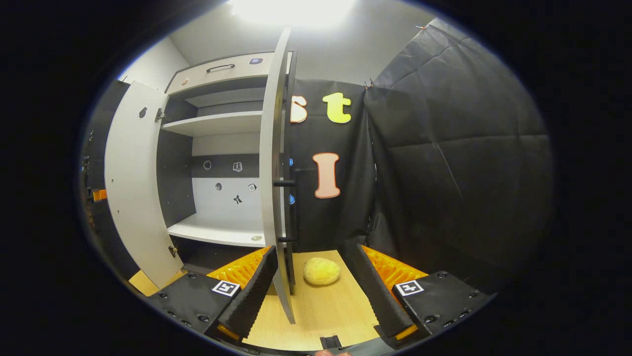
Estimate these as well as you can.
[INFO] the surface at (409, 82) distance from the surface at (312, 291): 1.06 m
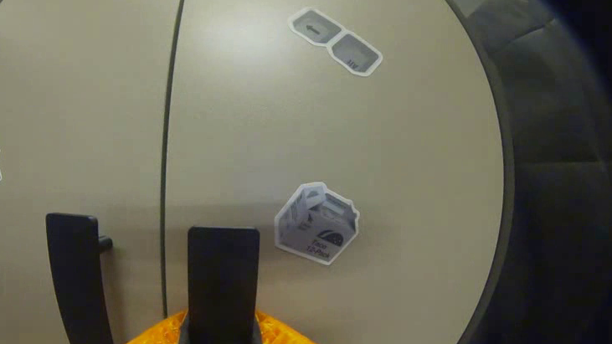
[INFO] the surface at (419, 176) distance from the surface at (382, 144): 0.03 m
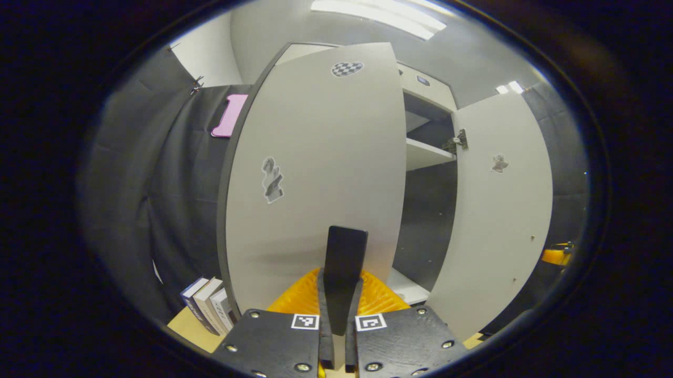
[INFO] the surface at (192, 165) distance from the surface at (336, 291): 0.93 m
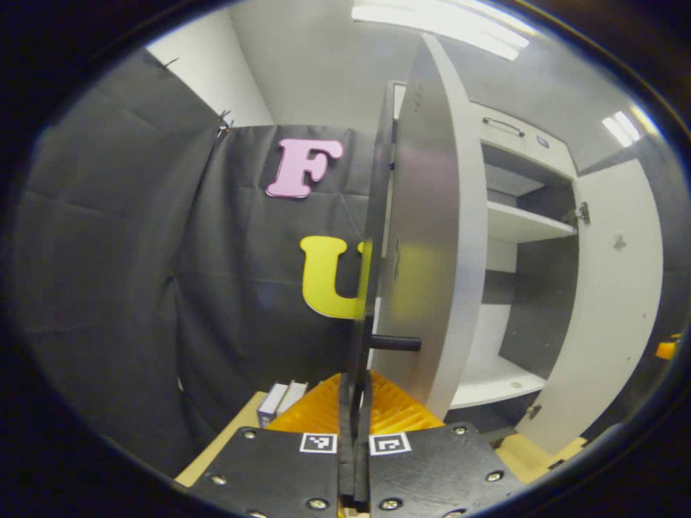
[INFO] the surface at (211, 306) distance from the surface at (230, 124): 1.11 m
